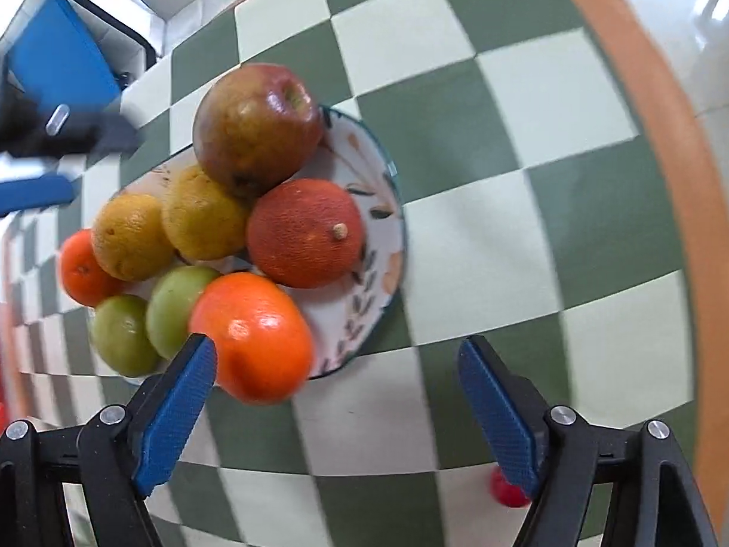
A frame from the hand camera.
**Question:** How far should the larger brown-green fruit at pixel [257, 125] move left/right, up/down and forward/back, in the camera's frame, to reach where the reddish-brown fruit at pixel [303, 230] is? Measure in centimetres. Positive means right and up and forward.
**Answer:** [2.0, -4.6, 0.5]

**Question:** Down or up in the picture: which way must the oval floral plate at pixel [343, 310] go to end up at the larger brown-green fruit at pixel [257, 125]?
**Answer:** up

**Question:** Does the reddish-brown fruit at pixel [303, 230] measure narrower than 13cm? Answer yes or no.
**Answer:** Yes

